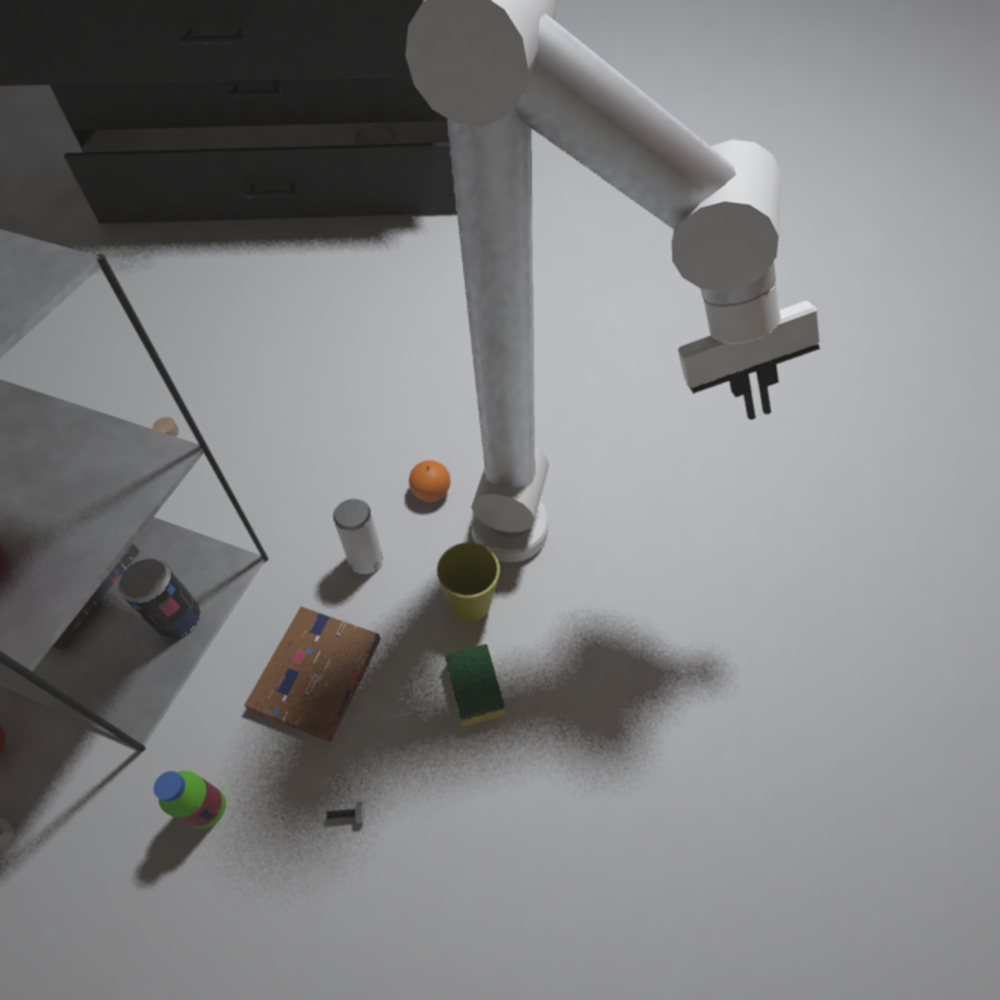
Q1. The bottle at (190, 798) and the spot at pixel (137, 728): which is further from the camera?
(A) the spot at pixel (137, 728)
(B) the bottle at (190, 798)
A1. (A) the spot at pixel (137, 728)

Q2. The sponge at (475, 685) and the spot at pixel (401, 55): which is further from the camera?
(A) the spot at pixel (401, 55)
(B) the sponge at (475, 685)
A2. (A) the spot at pixel (401, 55)

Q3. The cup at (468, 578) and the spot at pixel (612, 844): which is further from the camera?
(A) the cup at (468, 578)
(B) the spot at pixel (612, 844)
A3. (A) the cup at (468, 578)

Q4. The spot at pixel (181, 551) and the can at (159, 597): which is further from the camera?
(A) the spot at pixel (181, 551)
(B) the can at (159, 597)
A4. (A) the spot at pixel (181, 551)

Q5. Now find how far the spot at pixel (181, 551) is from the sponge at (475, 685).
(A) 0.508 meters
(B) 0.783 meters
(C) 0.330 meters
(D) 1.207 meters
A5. (A) 0.508 meters

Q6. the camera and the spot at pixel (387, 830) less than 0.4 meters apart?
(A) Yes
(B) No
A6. (B) No

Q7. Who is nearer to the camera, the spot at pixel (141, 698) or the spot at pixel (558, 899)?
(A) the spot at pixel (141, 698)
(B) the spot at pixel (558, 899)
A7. (B) the spot at pixel (558, 899)

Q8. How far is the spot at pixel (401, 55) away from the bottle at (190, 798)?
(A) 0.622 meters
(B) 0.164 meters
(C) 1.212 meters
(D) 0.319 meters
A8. (C) 1.212 meters

